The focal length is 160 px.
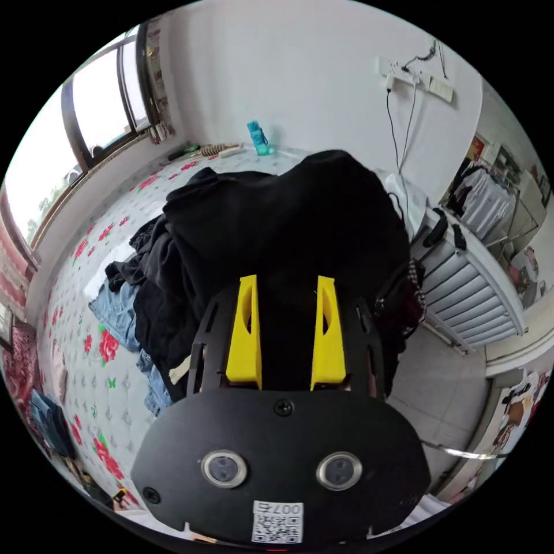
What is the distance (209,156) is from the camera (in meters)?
1.008

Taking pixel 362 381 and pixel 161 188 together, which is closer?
pixel 362 381

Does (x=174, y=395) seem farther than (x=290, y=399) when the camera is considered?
Yes

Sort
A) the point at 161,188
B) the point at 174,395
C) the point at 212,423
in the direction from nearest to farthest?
the point at 212,423 → the point at 174,395 → the point at 161,188

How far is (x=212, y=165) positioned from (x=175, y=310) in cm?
108.6

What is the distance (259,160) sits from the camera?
33.84 inches

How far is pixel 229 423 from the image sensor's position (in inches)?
1.56

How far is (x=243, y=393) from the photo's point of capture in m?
0.048

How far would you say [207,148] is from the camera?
0.962m

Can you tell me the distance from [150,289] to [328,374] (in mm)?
451

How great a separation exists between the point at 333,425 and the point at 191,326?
28.9 centimetres

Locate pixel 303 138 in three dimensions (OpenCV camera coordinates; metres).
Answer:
(0.151, -0.863, 0.728)

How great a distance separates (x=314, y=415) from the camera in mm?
42

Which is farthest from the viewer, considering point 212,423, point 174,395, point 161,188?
point 161,188

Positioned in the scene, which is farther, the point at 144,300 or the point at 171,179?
the point at 171,179

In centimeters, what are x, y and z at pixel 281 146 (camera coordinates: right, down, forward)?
(1.9, -90.7, 84.8)

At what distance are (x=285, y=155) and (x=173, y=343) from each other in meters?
1.144

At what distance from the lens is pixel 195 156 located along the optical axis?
3.490 ft

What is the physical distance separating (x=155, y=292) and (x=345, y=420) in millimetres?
433

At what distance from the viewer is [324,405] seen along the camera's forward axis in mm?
44

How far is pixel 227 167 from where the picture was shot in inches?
32.90

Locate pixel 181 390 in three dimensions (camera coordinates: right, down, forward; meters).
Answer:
(-0.183, 0.201, 0.236)

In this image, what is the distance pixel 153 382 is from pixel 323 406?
43.4 centimetres
